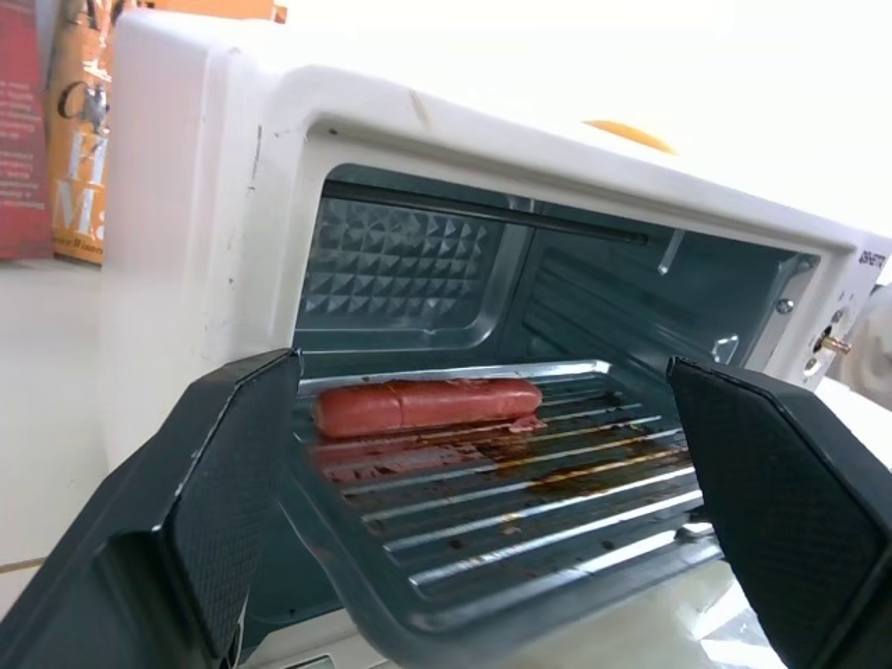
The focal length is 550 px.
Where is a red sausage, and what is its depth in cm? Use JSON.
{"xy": [397, 404], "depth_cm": 24.3}
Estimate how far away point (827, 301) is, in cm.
26.6
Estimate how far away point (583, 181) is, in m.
0.15
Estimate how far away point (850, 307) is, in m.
0.27
